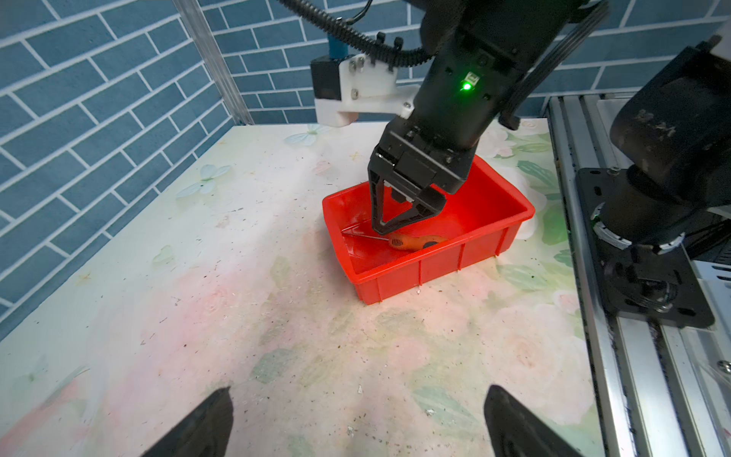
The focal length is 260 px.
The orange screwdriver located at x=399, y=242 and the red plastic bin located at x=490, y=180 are 12.3cm apart.
